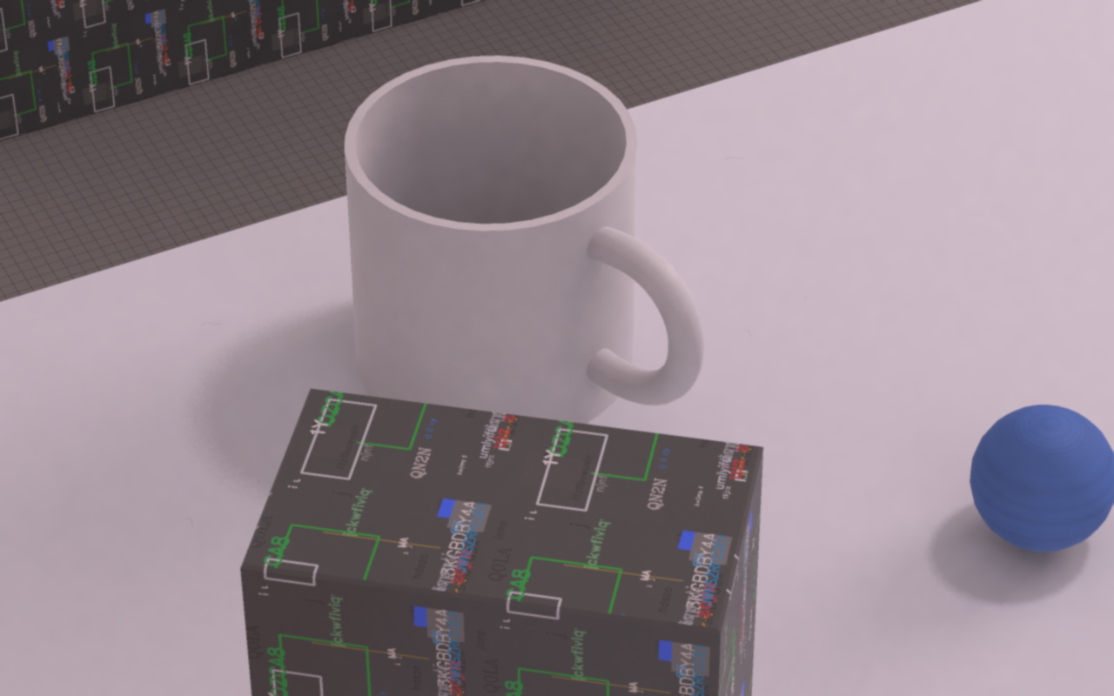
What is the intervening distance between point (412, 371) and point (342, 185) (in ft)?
5.22

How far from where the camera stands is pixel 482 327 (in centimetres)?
92.6

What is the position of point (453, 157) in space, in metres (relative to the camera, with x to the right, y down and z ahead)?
(-0.030, -0.056, 0.983)

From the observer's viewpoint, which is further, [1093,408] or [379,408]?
[1093,408]

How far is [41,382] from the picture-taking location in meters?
0.98

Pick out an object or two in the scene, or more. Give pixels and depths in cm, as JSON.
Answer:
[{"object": "ball", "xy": [1043, 478], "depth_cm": 89.4}]

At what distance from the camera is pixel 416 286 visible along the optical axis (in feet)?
3.03

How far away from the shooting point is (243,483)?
0.94 metres

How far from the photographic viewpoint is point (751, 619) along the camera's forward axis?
74.3cm

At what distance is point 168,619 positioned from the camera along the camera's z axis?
901 mm

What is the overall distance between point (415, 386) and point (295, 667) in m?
0.25

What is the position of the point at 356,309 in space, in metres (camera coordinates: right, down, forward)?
(-0.057, -0.011, 0.960)

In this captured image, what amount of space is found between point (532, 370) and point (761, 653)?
4.22 inches

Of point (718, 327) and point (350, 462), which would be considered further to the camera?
point (718, 327)

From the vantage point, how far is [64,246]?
247.0 cm

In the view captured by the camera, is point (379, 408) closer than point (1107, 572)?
Yes

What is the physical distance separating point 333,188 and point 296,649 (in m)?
1.83

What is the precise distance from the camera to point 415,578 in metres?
0.69
